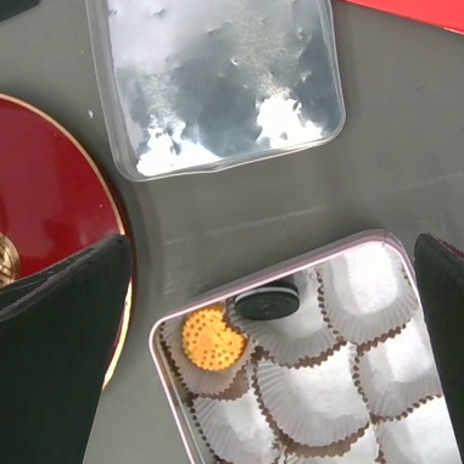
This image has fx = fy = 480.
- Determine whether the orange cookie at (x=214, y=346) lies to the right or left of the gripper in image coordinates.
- Left.
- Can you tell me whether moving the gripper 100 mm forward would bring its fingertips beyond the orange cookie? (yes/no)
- Yes.
